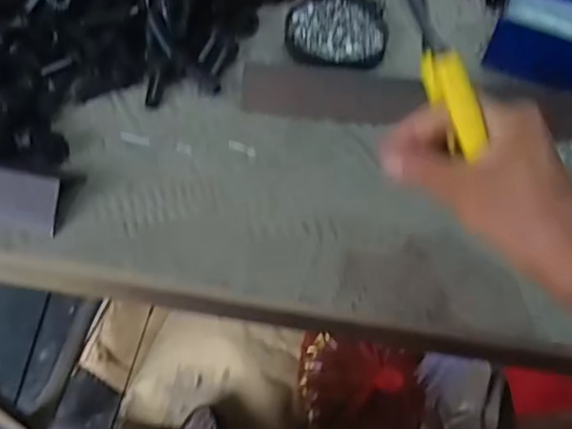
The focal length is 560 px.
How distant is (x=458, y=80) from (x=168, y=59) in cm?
24.6

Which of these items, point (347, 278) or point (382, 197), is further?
point (382, 197)

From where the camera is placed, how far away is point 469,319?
0.332 meters

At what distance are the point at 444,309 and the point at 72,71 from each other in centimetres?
31.8

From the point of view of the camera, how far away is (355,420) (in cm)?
95.2

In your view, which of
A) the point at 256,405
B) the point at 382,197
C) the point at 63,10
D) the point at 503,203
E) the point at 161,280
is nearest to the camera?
the point at 503,203

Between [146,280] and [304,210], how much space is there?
11.0 centimetres

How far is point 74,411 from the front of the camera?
109.2cm

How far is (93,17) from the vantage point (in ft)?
1.422

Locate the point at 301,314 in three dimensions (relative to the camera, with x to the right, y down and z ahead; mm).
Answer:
(9, 60, 333)

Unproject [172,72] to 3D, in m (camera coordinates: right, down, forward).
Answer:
(-0.085, -0.108, 0.437)

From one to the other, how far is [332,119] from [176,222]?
14.3 centimetres

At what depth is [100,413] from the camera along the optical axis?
1.073 meters

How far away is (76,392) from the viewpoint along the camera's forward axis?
44.02 inches

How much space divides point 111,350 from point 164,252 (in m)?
0.886

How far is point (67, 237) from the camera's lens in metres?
0.350

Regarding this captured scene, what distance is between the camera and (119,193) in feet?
1.224

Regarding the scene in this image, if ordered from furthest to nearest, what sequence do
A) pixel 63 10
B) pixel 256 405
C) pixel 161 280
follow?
pixel 256 405
pixel 63 10
pixel 161 280

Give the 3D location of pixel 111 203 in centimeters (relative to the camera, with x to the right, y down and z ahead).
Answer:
(-11.1, -0.7, 36.7)

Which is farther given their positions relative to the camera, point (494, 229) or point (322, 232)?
point (322, 232)

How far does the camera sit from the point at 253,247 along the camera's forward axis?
13.88 inches

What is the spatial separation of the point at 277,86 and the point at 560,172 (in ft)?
0.782
